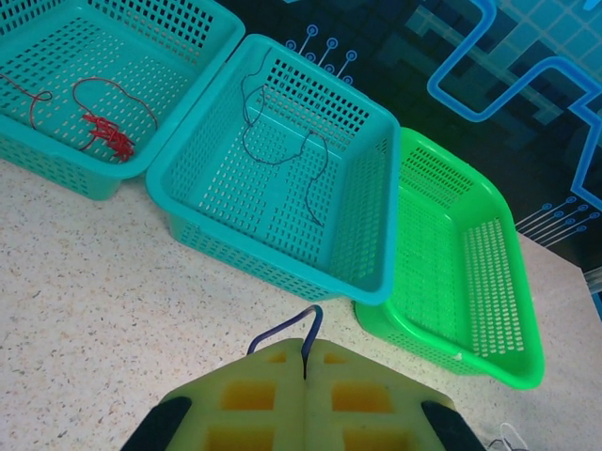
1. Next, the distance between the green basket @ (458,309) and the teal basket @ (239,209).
approximately 37.6 cm
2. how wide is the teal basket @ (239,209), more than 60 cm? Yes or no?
no
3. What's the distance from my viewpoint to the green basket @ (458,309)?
approximately 57.3 cm
